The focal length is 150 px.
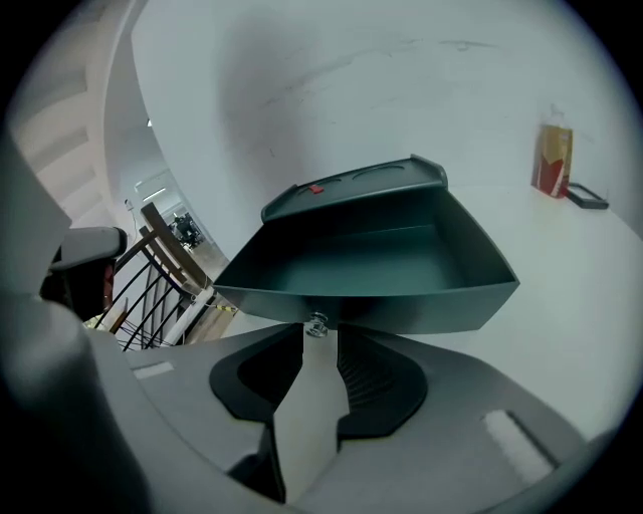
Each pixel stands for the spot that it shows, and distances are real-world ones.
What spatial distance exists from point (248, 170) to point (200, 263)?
3430mm

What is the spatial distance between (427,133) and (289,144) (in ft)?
0.916

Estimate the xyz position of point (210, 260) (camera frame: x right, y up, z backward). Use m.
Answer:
(-2.298, -0.122, -2.684)

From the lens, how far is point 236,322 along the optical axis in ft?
0.653

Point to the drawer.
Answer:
[403, 307]

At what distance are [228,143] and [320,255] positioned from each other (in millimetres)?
408

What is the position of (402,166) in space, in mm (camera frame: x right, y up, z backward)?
(122, 137, -199)

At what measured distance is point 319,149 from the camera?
28.2cm

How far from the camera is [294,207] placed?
20.8 cm

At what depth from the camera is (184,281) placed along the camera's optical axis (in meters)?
2.081

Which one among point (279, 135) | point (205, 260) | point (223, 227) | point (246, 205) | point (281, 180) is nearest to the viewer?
point (279, 135)

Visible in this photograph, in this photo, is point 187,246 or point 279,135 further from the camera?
point 187,246

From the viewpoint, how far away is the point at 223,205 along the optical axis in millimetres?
476

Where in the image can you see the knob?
[317, 323]

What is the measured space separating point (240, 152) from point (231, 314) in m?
1.460

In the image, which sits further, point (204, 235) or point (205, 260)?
point (204, 235)

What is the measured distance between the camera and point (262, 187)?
0.385m

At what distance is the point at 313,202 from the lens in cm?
19.7

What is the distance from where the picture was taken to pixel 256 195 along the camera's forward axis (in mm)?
408
